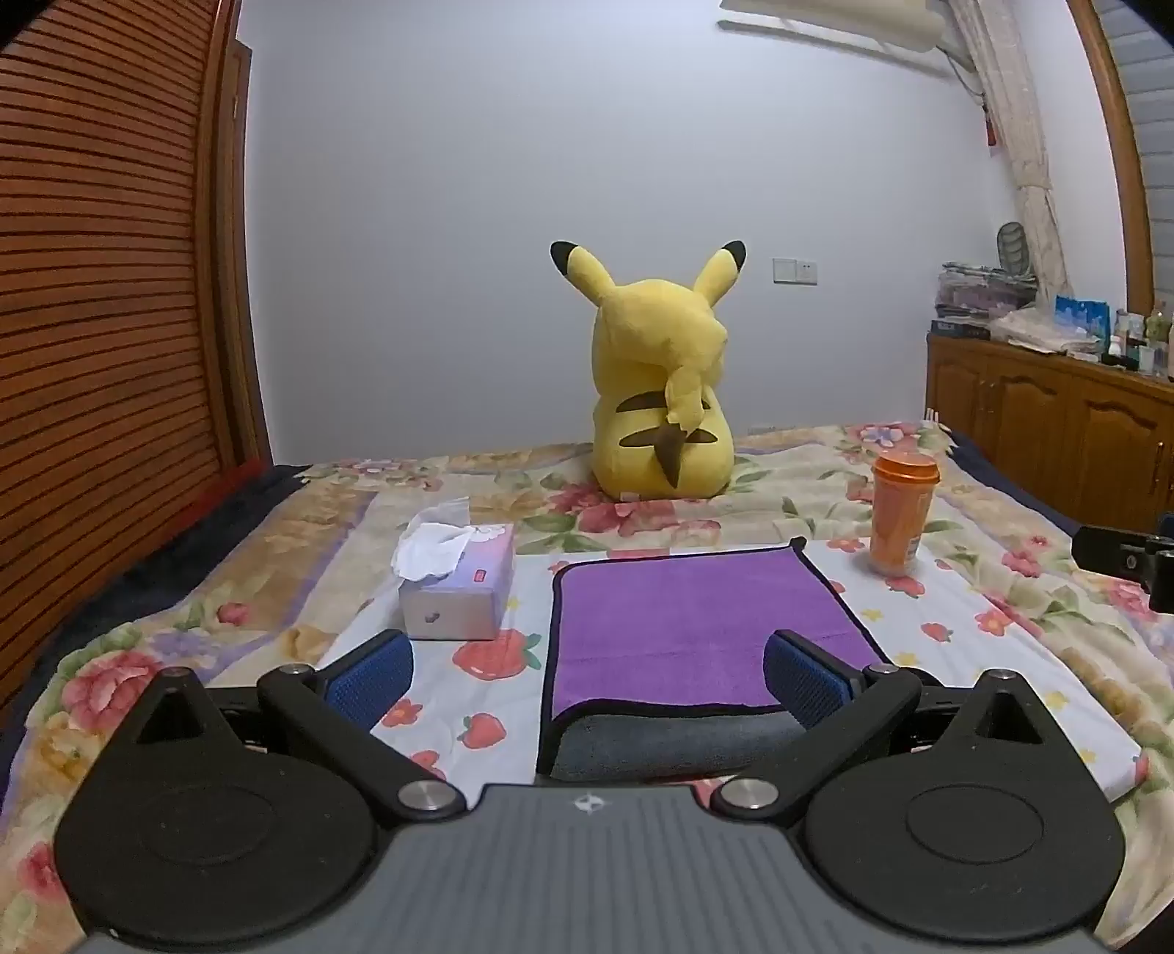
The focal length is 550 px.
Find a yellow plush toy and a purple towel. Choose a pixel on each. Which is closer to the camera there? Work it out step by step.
Yellow plush toy: at (661, 382), depth ≈ 81.8 cm
Purple towel: at (676, 624), depth ≈ 49.5 cm
Depths: 49.5 < 81.8
Answer: purple towel
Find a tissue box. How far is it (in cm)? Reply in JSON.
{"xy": [456, 580], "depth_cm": 47.7}
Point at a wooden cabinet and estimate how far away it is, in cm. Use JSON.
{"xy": [1050, 419], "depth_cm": 116.2}
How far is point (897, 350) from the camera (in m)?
1.788
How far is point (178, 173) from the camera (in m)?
0.580
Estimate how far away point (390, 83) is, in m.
1.371
